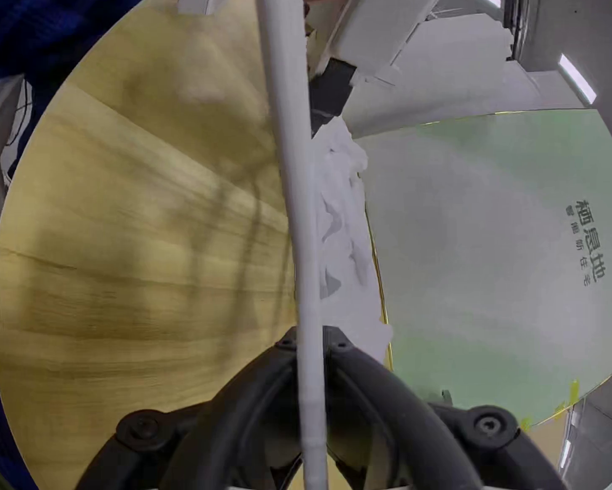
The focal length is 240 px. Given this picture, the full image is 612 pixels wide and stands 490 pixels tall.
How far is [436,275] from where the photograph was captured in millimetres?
627

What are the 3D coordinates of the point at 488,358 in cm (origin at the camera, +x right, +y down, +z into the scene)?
(52.9, 35.1, 52.0)

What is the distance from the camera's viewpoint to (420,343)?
1.985ft

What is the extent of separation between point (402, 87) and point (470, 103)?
0.30 m

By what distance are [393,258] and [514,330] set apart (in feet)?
1.51

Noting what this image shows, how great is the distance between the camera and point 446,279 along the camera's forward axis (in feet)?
2.02

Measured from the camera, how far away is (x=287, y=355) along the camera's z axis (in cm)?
8.7

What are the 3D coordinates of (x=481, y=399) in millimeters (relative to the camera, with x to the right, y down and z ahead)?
(515, 484, 496)

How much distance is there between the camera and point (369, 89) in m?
0.64

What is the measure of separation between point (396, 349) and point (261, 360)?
0.66m

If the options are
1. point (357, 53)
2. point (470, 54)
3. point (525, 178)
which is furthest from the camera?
point (525, 178)

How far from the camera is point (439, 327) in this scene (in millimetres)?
596

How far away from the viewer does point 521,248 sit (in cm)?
53.9

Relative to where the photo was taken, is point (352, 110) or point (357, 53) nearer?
point (357, 53)

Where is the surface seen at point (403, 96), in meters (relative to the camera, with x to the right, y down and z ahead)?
(0.328, -0.501, 0.661)

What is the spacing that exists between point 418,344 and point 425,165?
0.56 metres

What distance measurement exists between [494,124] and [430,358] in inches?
33.12

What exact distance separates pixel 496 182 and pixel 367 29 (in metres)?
0.76

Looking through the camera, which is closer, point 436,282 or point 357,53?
point 357,53

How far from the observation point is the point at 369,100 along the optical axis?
2.247ft

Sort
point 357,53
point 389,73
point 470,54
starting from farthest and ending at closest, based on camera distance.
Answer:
point 470,54
point 389,73
point 357,53

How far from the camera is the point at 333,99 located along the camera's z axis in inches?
6.99

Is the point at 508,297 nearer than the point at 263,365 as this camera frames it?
No
